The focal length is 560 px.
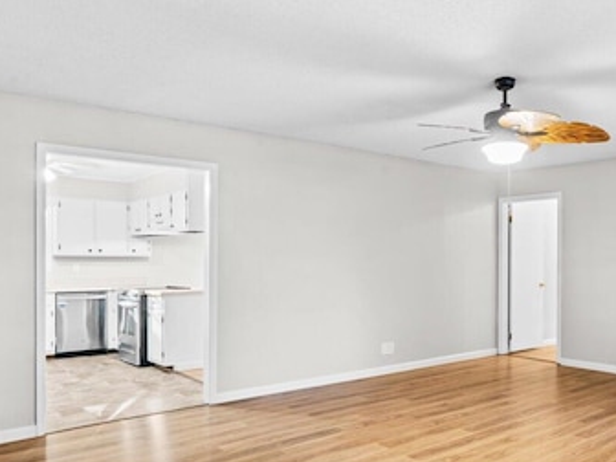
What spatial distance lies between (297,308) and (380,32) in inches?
130

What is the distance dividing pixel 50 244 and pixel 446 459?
22.3ft

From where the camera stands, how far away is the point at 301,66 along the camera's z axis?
3738mm

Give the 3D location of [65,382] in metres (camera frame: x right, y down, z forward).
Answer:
(-2.54, 1.64, 6.46)

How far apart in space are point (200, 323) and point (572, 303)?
15.3 ft

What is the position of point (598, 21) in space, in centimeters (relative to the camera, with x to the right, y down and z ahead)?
(149, -108, 274)

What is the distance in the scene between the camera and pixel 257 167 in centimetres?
560

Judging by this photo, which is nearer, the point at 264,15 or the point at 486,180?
the point at 264,15

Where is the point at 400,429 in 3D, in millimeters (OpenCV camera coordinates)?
(725, 1544, 4228)

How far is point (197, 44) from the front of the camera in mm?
3475

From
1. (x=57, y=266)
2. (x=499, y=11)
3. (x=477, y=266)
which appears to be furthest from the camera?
(x=57, y=266)

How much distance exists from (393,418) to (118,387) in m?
3.06

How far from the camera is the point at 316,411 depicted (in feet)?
15.9

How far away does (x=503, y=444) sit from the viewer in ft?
12.4

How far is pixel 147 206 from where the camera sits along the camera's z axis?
834cm

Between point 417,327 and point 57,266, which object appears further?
point 57,266

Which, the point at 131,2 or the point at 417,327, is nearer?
the point at 131,2

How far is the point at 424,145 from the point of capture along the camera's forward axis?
19.5 feet

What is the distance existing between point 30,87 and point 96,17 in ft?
4.93

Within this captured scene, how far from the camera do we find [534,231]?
7788mm

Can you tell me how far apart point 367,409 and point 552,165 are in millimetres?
3992

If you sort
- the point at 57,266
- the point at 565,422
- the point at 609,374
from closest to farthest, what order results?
the point at 565,422, the point at 609,374, the point at 57,266

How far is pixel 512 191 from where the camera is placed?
734cm
